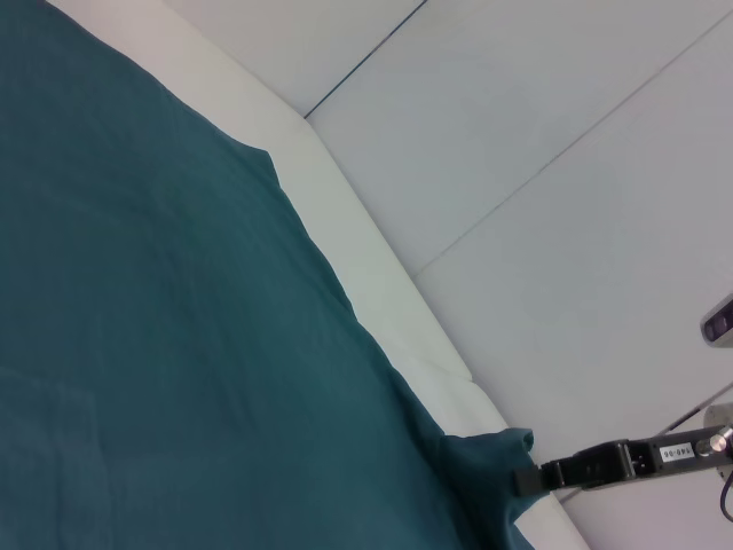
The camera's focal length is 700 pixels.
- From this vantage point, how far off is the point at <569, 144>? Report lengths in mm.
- approx. 980 mm
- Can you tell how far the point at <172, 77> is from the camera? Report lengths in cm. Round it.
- approx. 75 cm
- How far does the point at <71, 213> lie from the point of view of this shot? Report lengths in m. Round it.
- approx. 0.41 m
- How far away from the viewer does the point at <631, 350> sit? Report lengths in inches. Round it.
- approx. 35 in
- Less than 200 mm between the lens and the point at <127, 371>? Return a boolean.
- false
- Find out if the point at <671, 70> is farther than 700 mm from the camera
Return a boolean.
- true
